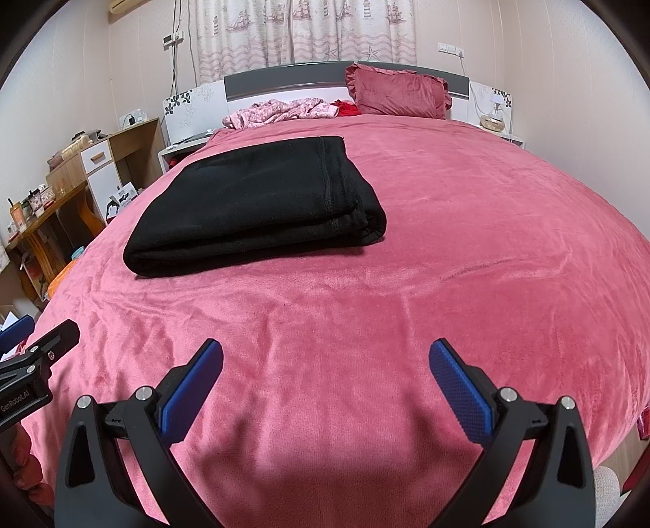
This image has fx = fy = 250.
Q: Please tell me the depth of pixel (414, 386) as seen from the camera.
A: 5.8 inches
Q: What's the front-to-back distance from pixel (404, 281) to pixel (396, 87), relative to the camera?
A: 42.4 inches
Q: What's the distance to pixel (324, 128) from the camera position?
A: 33.7 inches
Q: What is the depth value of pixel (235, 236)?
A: 8.8 inches
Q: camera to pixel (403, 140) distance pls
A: 26.7 inches
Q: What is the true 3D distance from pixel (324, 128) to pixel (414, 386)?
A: 37.4 inches
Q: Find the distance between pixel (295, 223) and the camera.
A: 8.8 inches
